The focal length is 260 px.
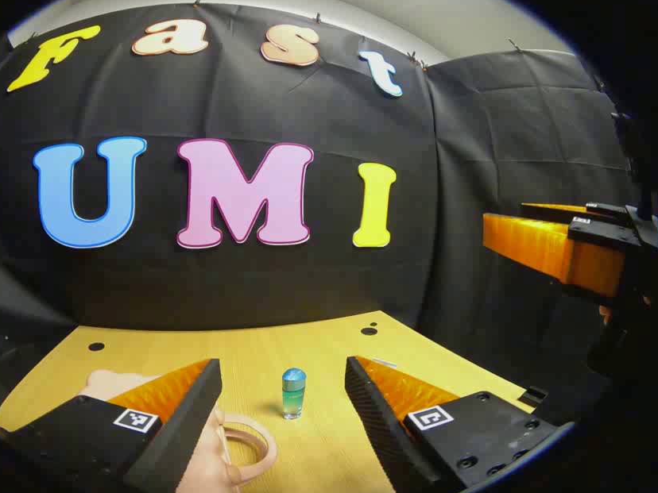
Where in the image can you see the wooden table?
(322, 462)

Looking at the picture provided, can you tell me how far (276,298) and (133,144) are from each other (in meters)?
0.63

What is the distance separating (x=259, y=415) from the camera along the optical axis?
0.36 metres

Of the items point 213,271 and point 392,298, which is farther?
point 392,298

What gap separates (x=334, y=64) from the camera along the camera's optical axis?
678mm

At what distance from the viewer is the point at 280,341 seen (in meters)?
0.67

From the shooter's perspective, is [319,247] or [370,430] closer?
[370,430]

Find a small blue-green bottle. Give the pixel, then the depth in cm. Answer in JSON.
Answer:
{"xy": [292, 392], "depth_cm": 33.9}

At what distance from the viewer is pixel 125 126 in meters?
0.43

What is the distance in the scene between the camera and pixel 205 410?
90mm

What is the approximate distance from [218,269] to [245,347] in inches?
9.84

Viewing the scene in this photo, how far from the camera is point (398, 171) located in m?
0.85

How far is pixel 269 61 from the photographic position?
1.898ft

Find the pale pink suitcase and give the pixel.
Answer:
(207,469)

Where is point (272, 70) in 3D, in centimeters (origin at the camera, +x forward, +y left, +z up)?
(58.9, 14.3, 60.7)

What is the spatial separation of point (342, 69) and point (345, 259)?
749mm

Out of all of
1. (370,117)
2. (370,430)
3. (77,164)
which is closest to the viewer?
(370,430)

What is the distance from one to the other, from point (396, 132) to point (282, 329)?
848 millimetres

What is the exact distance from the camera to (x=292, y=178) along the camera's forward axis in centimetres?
66.7

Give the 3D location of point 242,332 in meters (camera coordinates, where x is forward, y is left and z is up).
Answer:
(0.693, 0.247, -0.291)
